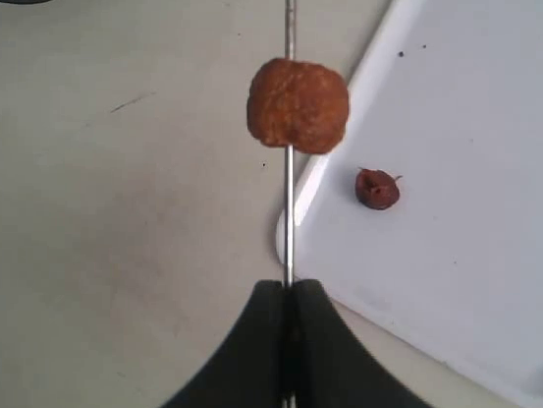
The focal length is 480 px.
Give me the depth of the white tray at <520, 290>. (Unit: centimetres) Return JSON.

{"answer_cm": 24.4}

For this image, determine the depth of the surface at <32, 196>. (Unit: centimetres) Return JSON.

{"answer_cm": 52.9}

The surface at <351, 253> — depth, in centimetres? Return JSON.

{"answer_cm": 30.0}

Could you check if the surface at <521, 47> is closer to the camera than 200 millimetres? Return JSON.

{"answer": false}

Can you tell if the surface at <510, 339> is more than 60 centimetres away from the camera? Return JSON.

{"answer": false}

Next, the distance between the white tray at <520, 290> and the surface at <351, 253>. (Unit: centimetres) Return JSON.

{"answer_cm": 9.5}

